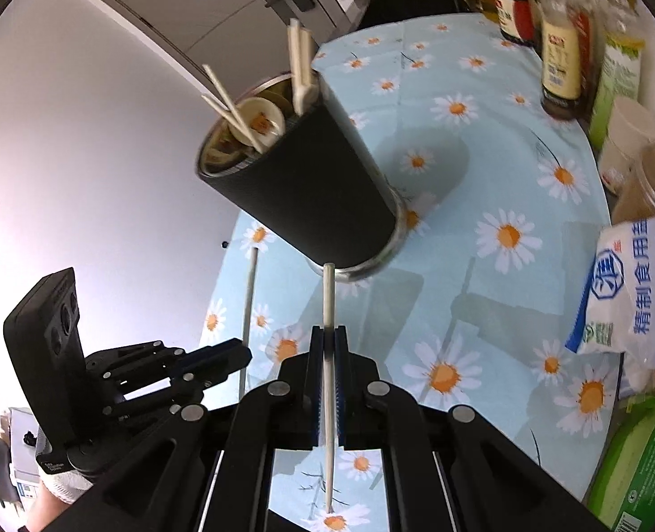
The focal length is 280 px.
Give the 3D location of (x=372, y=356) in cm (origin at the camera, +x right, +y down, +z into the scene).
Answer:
(3.9, 7.9, 22.9)

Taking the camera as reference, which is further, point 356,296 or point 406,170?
point 406,170

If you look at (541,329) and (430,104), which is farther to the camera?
(430,104)

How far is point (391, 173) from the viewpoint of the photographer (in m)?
0.289

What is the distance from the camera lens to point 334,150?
0.156 meters

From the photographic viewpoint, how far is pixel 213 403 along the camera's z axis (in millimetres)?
294

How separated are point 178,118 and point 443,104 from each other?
150.1 centimetres

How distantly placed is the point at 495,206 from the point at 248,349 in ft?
0.801

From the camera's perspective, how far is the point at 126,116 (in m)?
0.956

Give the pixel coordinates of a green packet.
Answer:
[643, 464]

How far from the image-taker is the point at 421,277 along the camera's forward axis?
23.3 cm

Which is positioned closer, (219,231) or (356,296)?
(356,296)

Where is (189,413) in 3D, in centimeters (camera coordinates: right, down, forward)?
(-4.0, 4.2, 6.3)

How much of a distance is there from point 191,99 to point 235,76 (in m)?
0.305

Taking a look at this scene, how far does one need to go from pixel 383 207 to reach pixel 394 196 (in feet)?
0.164

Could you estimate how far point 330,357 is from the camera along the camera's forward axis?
119 mm

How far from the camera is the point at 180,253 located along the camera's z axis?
4.470ft

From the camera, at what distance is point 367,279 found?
0.258m
